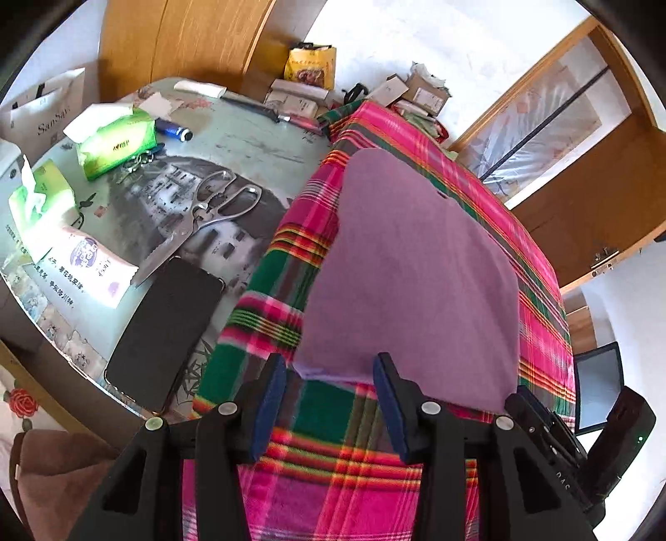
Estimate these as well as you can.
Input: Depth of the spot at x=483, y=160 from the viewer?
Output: About 134.2 cm.
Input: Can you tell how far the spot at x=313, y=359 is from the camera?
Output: About 13.2 cm.
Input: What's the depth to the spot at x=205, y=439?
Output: About 6.0 cm.
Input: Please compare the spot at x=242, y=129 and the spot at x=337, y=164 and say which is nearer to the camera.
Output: The spot at x=337, y=164.
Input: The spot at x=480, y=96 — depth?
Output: About 81.8 cm.
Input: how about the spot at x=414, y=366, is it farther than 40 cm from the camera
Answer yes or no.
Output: No.
